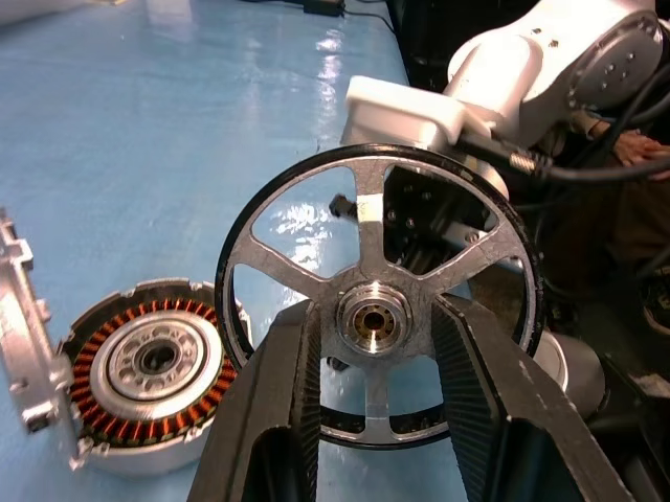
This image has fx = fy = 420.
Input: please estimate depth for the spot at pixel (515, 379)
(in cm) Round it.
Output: Roughly 7 centimeters
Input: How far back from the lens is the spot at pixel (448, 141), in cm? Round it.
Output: Roughly 15 centimeters
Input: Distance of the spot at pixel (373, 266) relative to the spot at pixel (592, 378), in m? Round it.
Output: Roughly 0.30 meters
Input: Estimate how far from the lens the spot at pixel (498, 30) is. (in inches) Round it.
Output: Roughly 9 inches
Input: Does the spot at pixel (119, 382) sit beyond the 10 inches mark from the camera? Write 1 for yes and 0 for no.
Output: 0
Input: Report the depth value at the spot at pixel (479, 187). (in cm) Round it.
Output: Roughly 9 centimeters
